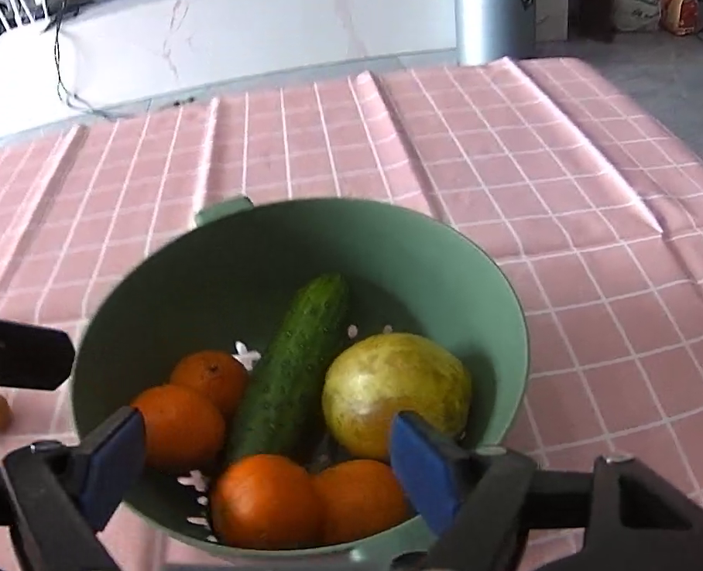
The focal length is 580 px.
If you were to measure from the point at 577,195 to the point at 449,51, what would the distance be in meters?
1.472

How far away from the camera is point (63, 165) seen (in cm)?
55.7

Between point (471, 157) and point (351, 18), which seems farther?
point (351, 18)

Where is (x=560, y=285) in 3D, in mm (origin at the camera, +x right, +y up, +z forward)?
(136, 0, 361)

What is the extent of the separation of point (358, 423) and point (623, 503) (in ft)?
0.564

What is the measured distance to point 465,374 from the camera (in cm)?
25.9

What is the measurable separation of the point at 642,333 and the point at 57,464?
1.090ft

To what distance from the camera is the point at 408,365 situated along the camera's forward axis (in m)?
0.247

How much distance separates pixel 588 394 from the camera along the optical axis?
0.298 metres

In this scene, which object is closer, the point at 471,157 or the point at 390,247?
the point at 390,247

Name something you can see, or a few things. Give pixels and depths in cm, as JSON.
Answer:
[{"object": "green colander", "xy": [496, 302], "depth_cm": 25.8}, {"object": "yellow-green pear-like fruit", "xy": [396, 392], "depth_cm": 24.2}, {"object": "cucumber", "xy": [295, 369], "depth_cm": 27.7}]

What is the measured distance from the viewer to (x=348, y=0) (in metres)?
1.624

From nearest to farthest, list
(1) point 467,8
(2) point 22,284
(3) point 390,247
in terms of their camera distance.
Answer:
(3) point 390,247
(2) point 22,284
(1) point 467,8

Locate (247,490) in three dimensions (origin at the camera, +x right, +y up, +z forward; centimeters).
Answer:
(-3.7, -7.7, 20.5)

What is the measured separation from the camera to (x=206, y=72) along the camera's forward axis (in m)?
1.700

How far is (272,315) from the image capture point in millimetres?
335

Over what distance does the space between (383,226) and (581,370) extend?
0.139 meters

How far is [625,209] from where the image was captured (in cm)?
41.5
